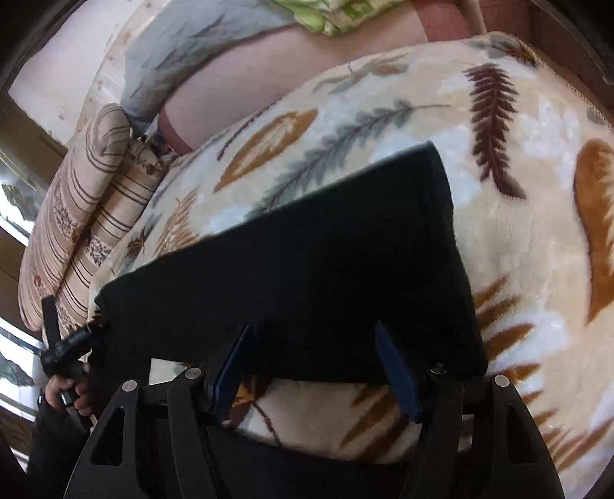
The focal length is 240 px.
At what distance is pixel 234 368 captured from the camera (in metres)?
0.084

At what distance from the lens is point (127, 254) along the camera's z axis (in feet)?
1.230

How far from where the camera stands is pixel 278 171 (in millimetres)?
230

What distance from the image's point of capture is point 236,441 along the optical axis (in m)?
0.117

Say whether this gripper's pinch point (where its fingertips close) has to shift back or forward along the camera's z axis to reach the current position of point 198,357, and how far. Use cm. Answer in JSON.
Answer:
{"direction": "forward", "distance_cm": 3.7}

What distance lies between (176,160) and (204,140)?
10.9 cm

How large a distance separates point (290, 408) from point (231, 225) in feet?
0.588

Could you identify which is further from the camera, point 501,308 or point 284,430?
point 284,430

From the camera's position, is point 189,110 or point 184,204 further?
point 189,110

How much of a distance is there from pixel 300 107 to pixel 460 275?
0.315m

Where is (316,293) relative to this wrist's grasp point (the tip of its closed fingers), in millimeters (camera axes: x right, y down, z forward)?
(1, -20, 0)

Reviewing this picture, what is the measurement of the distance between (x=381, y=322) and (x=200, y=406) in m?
0.080

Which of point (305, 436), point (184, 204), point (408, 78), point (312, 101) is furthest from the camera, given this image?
point (184, 204)

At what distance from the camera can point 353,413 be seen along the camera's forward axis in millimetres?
98

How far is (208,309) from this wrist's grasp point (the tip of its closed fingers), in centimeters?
9.1

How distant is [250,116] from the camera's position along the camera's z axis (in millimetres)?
396

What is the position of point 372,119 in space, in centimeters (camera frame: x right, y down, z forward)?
(5.6, -13.7, 18.9)

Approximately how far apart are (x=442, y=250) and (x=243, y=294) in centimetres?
12.5

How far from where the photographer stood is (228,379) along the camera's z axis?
7.7 centimetres

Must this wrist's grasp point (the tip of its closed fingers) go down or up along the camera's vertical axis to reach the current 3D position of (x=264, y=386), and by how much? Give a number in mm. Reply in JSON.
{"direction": "down", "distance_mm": 42}

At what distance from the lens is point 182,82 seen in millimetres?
377

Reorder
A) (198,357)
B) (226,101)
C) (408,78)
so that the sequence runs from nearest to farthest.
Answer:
1. (198,357)
2. (408,78)
3. (226,101)

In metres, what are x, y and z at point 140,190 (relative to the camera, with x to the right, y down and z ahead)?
(-0.413, -0.177, 0.432)

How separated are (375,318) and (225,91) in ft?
1.777

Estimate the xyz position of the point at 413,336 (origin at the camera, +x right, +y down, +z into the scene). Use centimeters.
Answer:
(4.6, 3.3, 9.8)

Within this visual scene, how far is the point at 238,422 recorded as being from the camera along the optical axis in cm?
13.1

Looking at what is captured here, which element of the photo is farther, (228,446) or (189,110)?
(189,110)
